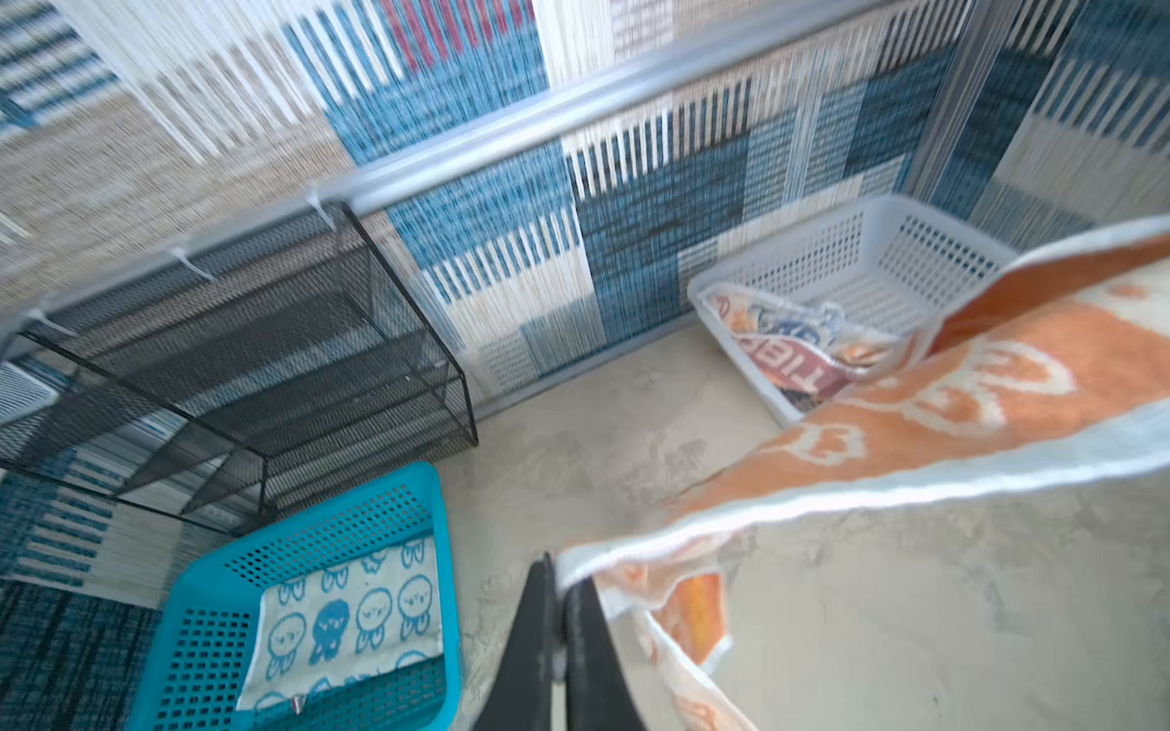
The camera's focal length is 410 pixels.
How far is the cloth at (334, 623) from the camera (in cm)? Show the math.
Real size ≈ 14.7 cm
Edge pixels: (317, 571), (354, 681)
Apparent size = sqrt((354 - 317)^2 + (681 - 571)^2) = 116 px
Distance = focal length * real size / apparent size = 410 * 14.7 / 116 = 52.0 cm
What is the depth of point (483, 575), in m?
0.53
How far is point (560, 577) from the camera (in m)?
0.09
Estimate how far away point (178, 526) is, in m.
0.56
